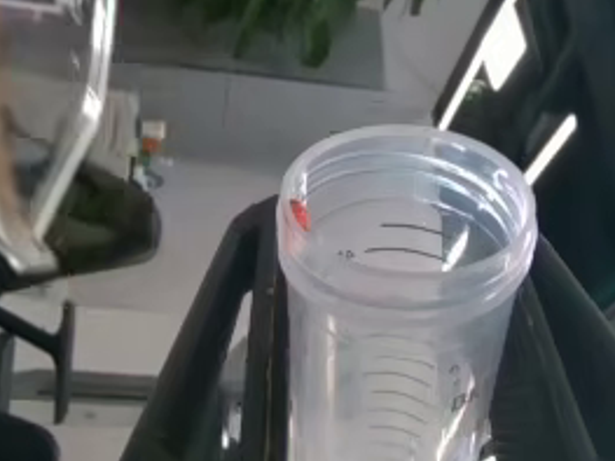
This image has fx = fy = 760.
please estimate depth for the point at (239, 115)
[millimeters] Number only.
3508
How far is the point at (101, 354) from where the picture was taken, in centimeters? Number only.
184.4
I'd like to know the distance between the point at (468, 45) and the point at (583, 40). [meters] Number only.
0.666
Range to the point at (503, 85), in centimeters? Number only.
471.8
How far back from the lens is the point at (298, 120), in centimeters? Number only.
356.6
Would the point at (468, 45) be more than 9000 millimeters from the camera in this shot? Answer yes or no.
no
